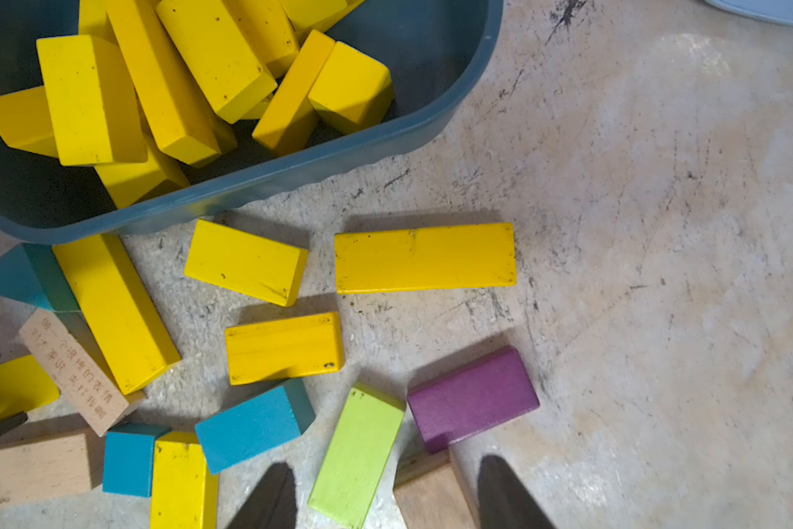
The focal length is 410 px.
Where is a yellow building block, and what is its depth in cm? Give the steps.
Location: (212, 42)
Edges: (188, 67), (244, 32)
Size in the image = √((244 − 188)² + (67 − 32)²) = 66 px
Actual size ≈ 3.0 cm
Distance from the camera = focal length × actual size ÷ size in the image = 410 × 3.0 ÷ 66 = 18.6 cm
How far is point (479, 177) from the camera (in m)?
0.220
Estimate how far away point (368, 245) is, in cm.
20.8
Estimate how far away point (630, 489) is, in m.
0.202
